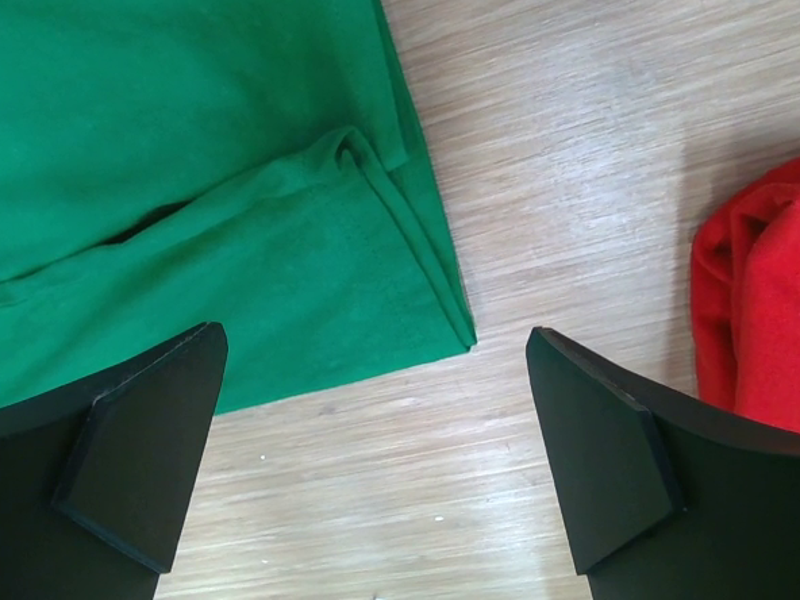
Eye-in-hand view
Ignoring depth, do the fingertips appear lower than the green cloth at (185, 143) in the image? Yes.
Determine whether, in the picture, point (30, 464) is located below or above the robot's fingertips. Point (30, 464) appears below the robot's fingertips in the picture.
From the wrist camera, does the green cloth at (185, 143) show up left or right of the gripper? For the green cloth at (185, 143), it's left.
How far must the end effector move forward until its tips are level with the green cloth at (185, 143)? 9.6 centimeters forward.
